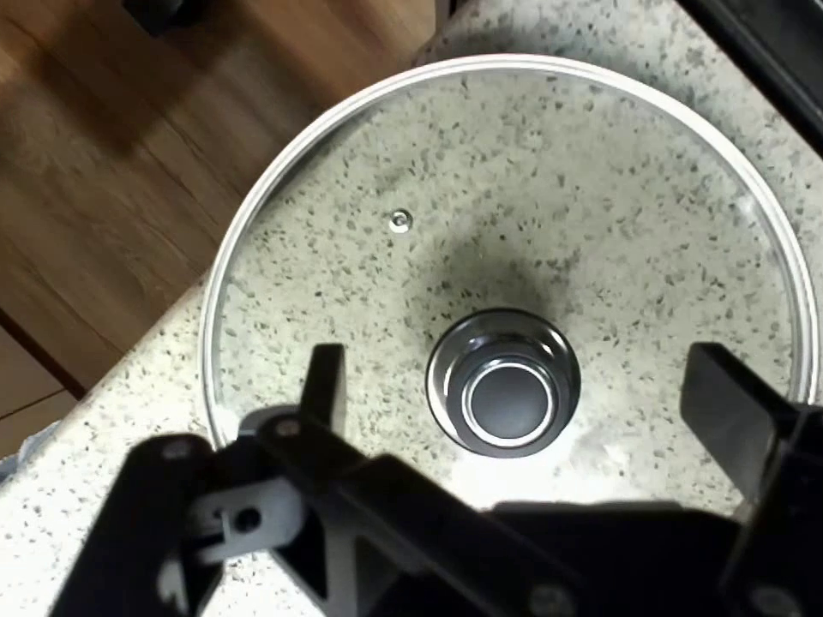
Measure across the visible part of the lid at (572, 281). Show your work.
Physical size ~ 25.7 cm
Endpoints: (212, 276), (809, 285)
Size in pixels = sqrt((809 - 212)**2 + (285 - 276)**2) = 597 px
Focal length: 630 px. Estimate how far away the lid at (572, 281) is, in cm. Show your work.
Depth = focal length * physical size / size in pixels = 630 * 25.7 / 597 = 27.1 cm
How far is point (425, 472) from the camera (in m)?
0.293
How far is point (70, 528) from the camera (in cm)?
31.1
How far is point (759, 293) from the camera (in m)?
0.270
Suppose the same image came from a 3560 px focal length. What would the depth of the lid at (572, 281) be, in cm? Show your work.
Depth = focal length * physical size / size in pixels = 3560 * 25.7 / 597 = 153.3 cm
